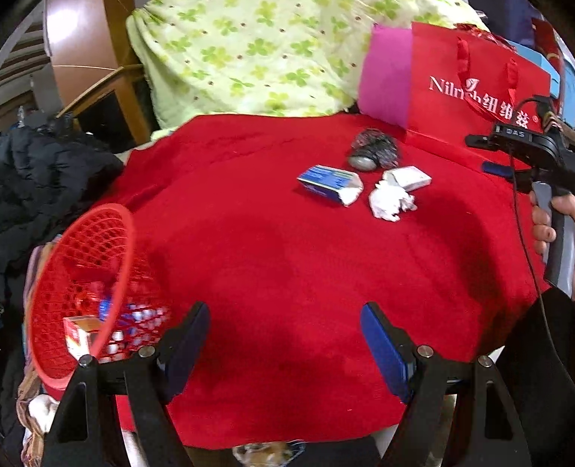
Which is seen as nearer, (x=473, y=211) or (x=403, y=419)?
(x=403, y=419)

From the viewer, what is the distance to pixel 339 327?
0.226 metres

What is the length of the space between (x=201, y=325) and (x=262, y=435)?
15.1cm

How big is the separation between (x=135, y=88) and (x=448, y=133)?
1.174 metres

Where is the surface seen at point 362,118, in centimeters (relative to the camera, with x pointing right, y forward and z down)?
(26.2, 70.2, -40.4)

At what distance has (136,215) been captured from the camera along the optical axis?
458mm

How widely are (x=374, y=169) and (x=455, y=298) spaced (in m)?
0.286

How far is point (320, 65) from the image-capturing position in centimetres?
83.3

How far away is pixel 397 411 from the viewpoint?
144 millimetres

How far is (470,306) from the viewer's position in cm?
20.1

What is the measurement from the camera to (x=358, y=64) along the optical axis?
0.719 m

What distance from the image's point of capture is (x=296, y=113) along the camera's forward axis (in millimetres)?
839

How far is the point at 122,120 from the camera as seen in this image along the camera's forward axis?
0.734 meters

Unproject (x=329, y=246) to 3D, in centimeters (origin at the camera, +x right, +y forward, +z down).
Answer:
(5.6, 30.8, 1.7)

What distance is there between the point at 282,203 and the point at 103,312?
1.098 ft

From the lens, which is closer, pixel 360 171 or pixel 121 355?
pixel 121 355

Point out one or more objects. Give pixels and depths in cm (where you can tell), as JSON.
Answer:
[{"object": "grey crumpled wrapper", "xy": [374, 151], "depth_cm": 39.9}, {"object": "green-patterned quilt", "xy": [254, 49], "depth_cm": 77.3}, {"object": "red mesh basket", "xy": [85, 286]}, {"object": "blue box", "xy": [330, 183], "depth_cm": 34.2}, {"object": "crumpled white paper", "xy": [390, 201], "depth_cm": 30.9}, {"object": "red gift bag", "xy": [472, 83]}]

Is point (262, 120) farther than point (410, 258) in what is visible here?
Yes
